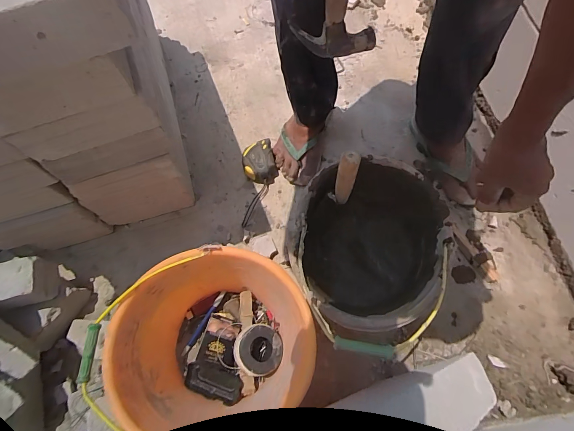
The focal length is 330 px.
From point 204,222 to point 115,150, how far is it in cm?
26.7

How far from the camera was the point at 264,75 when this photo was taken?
0.92m

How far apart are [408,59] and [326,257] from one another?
25.30 inches

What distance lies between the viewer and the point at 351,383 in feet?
2.09

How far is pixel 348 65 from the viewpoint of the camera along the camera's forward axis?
0.91 m

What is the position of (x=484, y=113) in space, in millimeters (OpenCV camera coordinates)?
(496, -255, 819)

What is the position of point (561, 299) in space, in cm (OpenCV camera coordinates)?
(57.1, 17.5, 68.0)

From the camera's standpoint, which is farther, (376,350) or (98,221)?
(98,221)

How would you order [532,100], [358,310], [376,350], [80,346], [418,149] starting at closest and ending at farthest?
[532,100] < [376,350] < [358,310] < [80,346] < [418,149]

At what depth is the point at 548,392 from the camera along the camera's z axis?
61.3 centimetres

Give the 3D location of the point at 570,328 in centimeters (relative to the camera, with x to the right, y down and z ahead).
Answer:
(57.2, 22.8, 66.1)

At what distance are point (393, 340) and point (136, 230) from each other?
62.0 cm

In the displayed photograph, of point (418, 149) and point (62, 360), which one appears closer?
point (62, 360)

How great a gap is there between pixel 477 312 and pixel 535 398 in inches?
6.67

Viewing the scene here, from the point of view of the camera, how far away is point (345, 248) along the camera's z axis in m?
0.66

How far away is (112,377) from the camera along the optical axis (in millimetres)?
465

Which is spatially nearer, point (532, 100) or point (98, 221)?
point (532, 100)

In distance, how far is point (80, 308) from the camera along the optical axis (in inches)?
28.24

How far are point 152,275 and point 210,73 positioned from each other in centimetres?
65.2

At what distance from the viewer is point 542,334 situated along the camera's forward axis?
26.04 inches

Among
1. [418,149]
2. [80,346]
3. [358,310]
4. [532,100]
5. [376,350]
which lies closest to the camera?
[532,100]

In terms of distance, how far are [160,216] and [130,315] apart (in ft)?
1.04

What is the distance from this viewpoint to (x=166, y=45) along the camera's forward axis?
0.95 m
